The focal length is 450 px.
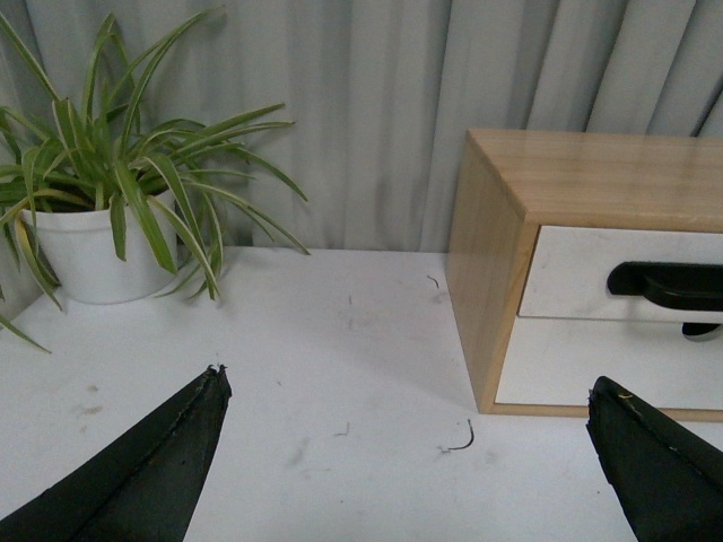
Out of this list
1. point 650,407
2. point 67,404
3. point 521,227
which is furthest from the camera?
point 67,404

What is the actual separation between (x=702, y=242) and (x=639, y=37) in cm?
31.7

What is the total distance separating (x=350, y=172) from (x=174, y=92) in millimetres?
253

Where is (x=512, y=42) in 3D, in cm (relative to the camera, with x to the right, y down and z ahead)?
(17.7, -27.7, 52.6)

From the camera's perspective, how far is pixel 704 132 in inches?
22.65

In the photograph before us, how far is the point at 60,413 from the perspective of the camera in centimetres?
41.1

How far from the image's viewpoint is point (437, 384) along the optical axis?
460 millimetres

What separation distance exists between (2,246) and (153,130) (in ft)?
0.737

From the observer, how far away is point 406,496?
353 millimetres

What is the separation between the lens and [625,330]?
1.205 ft

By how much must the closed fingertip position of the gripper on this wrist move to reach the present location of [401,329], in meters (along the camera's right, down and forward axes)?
(0.039, 0.040, 0.438)

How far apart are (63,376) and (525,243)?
45.6cm

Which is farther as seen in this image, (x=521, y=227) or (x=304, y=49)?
(x=304, y=49)

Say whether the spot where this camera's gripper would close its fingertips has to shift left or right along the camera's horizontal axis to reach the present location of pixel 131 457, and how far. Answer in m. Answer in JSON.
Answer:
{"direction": "left", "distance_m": 0.045}

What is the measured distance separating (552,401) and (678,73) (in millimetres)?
430

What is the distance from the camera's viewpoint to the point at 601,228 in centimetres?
32.3

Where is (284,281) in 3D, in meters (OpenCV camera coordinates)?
(-0.106, 0.006, 0.617)

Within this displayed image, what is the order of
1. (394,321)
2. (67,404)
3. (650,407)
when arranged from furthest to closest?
(394,321) > (67,404) > (650,407)

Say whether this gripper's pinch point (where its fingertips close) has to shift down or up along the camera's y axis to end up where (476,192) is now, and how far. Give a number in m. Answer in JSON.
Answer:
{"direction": "up", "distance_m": 0.111}

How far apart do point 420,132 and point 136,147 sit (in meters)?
0.368

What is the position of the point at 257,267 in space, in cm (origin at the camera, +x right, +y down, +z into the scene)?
(-15.0, -1.5, 64.8)

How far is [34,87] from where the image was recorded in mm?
535

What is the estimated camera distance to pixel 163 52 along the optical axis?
0.542 m

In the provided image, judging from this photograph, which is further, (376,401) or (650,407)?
(376,401)

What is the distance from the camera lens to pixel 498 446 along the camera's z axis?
0.395 meters

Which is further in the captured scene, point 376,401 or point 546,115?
point 546,115

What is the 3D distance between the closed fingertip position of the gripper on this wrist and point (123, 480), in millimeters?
57
